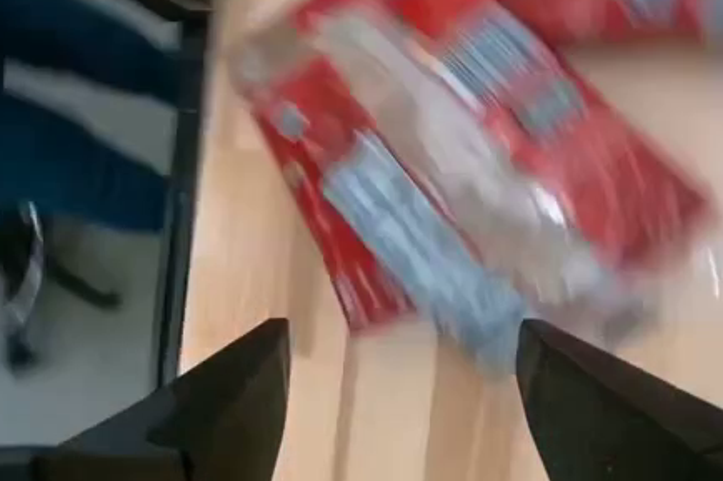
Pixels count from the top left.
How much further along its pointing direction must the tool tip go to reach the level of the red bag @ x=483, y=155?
152mm.
